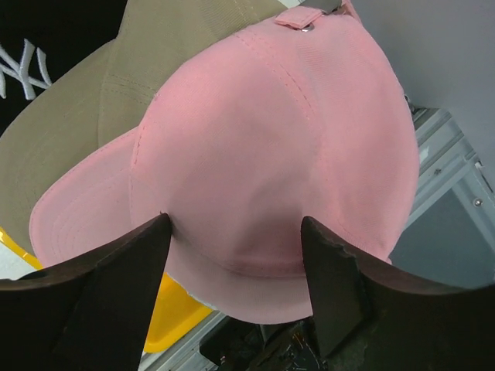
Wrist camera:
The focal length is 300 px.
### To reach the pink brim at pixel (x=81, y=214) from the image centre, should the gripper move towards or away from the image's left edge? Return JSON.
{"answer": "towards"}

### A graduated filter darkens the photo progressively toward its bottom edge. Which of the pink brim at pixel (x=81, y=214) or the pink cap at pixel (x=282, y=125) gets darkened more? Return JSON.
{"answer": "the pink brim"}

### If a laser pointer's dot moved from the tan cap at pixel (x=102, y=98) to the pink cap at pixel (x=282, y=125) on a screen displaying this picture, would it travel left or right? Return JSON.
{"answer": "right"}

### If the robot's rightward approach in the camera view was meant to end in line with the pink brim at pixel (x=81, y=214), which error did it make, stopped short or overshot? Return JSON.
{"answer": "overshot"}

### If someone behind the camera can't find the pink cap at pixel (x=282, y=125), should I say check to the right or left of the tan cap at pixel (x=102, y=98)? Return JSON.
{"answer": "right"}

